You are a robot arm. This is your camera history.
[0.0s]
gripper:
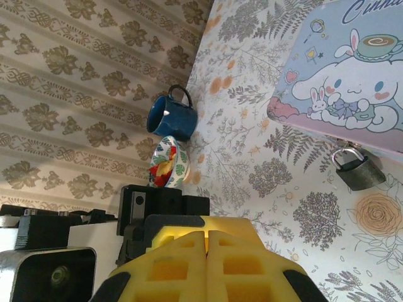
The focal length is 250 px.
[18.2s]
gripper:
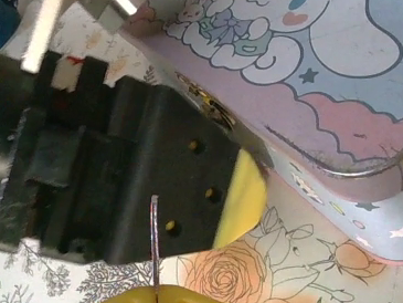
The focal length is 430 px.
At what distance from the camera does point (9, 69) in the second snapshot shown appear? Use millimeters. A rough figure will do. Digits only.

137

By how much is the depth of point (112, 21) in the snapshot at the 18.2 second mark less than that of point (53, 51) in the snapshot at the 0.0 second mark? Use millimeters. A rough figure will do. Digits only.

403

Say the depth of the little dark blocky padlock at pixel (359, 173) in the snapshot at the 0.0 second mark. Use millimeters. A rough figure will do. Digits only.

228

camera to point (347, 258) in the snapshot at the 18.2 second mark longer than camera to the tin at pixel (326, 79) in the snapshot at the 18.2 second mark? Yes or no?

yes

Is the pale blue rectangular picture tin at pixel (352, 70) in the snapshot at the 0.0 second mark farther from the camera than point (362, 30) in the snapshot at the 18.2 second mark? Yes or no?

yes

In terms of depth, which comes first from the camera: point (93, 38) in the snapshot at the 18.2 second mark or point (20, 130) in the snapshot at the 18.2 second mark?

point (20, 130) in the snapshot at the 18.2 second mark

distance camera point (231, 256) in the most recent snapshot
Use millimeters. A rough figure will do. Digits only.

200

